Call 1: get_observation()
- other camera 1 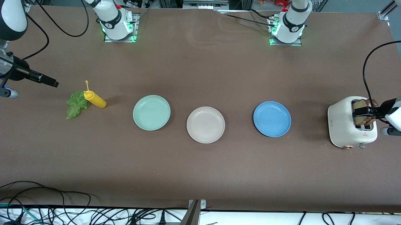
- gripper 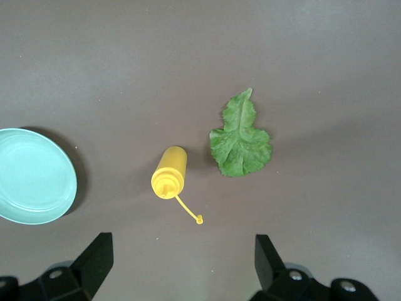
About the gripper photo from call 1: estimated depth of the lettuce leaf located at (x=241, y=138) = 46.5 centimetres
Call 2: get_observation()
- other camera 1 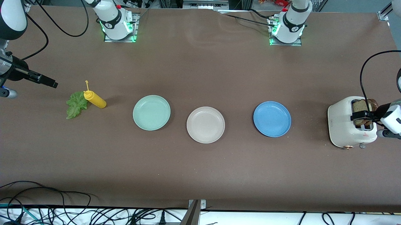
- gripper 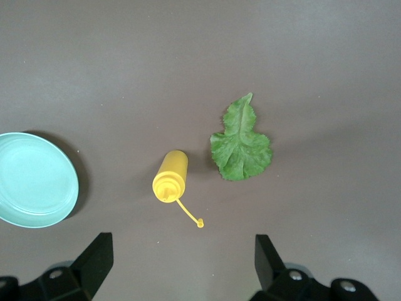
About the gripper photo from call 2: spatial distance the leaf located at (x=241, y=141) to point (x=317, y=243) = 30.3 centimetres
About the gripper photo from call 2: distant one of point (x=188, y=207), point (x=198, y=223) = point (x=188, y=207)
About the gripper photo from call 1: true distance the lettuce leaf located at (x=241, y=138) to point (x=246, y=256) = 27.8 centimetres
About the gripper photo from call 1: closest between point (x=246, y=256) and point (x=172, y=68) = point (x=172, y=68)
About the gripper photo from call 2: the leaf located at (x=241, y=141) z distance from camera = 46.8 centimetres
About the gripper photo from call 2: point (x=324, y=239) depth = 54.2 centimetres
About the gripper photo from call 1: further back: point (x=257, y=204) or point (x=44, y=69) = point (x=257, y=204)
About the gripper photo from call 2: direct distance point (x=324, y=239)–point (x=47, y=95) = 64.7 centimetres
